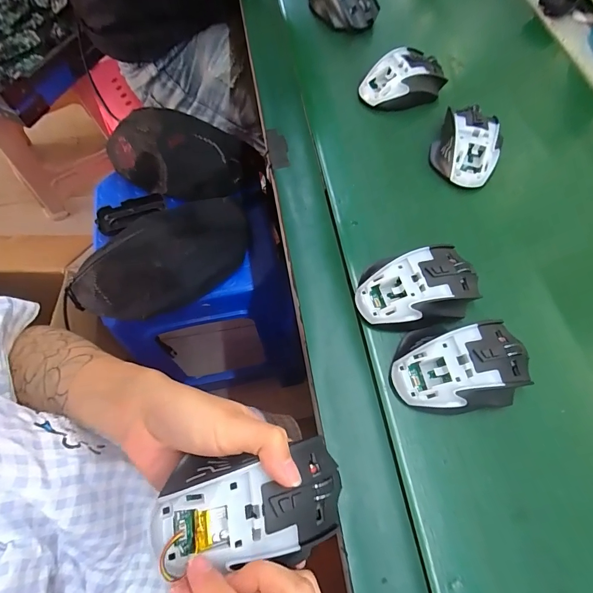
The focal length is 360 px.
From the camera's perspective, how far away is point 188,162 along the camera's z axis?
590 millimetres

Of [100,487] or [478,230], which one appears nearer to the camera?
[100,487]

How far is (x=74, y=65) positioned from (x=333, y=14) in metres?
0.752

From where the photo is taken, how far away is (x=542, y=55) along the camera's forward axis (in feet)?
2.016

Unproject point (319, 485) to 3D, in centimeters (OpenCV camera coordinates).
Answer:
(1.4, 11.5, 21.8)

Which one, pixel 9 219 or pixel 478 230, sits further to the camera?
pixel 9 219

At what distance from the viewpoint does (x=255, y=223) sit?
594 mm

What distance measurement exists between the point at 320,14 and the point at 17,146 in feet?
4.352

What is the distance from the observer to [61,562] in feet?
0.851

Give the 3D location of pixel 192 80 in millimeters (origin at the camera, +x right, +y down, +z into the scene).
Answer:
(-210, -438, 719)

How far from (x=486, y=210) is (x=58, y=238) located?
40.83 inches

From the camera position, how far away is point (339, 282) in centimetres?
34.0

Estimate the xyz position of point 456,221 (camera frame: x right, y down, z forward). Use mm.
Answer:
(377, -175, 828)

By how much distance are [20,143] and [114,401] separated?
1546 millimetres

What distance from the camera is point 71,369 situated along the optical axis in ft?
0.926

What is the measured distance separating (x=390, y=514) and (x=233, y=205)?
1.581 feet

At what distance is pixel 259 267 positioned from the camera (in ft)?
1.899

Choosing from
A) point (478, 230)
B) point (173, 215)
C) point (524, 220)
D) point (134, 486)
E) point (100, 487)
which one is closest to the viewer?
point (100, 487)

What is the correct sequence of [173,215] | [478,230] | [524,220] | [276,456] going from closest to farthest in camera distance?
[276,456] < [173,215] < [524,220] < [478,230]

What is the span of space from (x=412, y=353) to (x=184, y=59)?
0.729 m

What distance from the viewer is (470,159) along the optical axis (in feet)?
1.311

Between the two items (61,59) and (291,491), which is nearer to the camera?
(291,491)

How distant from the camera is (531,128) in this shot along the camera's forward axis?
692 mm
